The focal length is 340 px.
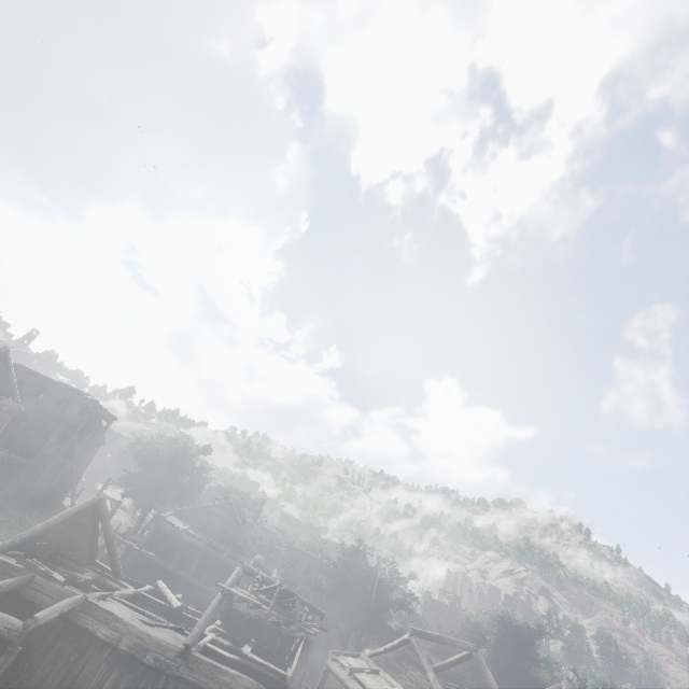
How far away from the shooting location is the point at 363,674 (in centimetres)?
2034

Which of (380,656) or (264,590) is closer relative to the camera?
(264,590)

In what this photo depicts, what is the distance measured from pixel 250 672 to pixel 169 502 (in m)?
28.1

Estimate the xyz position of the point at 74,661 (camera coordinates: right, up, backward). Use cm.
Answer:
(-993, -1167, -1268)

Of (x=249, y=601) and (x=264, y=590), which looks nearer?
(x=249, y=601)

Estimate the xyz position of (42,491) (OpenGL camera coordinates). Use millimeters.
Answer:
(-27694, -13477, -31594)

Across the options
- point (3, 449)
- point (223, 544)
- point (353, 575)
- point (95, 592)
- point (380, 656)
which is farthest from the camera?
point (353, 575)

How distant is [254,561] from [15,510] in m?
19.6

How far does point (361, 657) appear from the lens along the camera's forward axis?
2270cm

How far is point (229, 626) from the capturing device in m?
20.5

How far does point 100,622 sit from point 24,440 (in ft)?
81.4

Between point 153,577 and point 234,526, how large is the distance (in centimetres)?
708

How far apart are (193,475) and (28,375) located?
69.2 ft

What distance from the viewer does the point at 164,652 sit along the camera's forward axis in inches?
518

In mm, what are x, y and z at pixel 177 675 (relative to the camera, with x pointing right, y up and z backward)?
(-6215, -12289, -12789)

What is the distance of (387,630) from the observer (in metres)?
31.8

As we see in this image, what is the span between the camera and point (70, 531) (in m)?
18.8

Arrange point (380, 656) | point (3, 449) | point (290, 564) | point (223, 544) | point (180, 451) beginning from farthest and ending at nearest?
point (180, 451) → point (290, 564) → point (223, 544) → point (3, 449) → point (380, 656)

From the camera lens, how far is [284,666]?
711 inches

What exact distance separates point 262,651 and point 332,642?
20215 millimetres

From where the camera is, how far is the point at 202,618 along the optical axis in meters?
15.0

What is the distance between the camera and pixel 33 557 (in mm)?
14883

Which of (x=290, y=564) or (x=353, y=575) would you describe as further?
(x=290, y=564)
